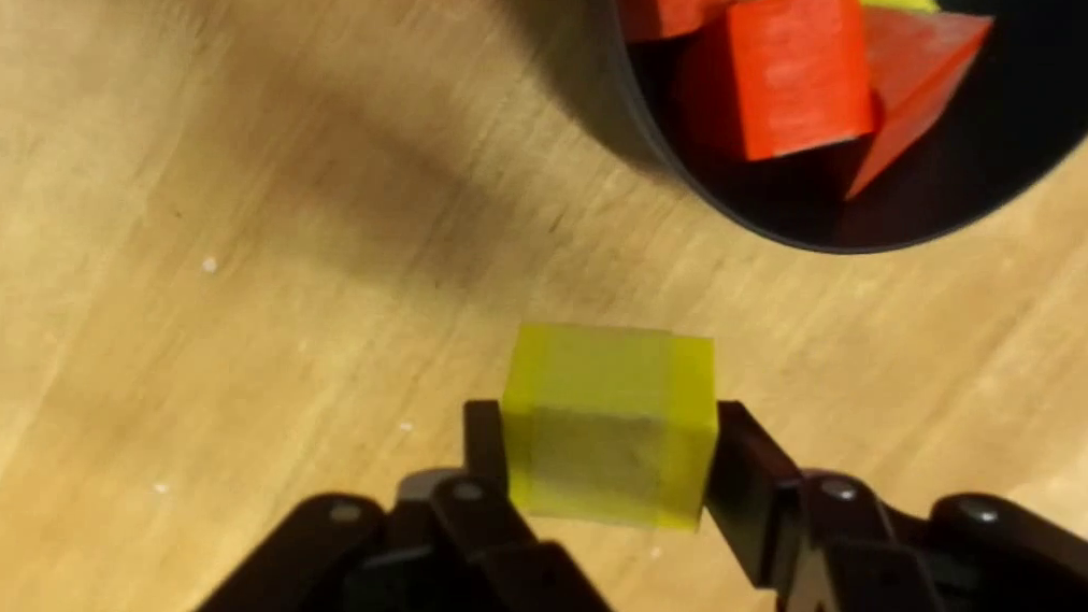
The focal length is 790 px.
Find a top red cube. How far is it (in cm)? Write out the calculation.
Pixel: (802, 80)
Opposite edges: (676, 89), (870, 65)
Apparent size = √((870 - 676)² + (89 - 65)²) = 195 px
Physical size ≈ 5.3 cm
Depth = focal length · physical size / apparent size = 790 · 5.3 / 195 = 21.5 cm
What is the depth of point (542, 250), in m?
0.274
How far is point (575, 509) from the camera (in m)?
0.157
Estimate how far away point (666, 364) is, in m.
0.155
